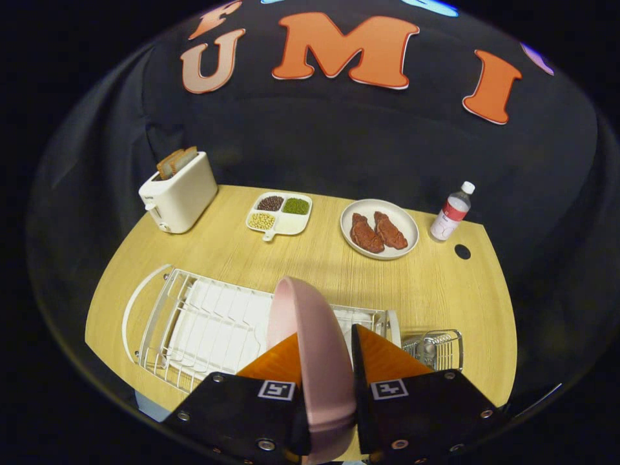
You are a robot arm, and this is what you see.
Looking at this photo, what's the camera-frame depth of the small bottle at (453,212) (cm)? 38.4 cm.
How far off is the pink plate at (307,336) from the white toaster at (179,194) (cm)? 46.5 cm.
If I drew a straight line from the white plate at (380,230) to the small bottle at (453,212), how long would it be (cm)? 17.8 cm.
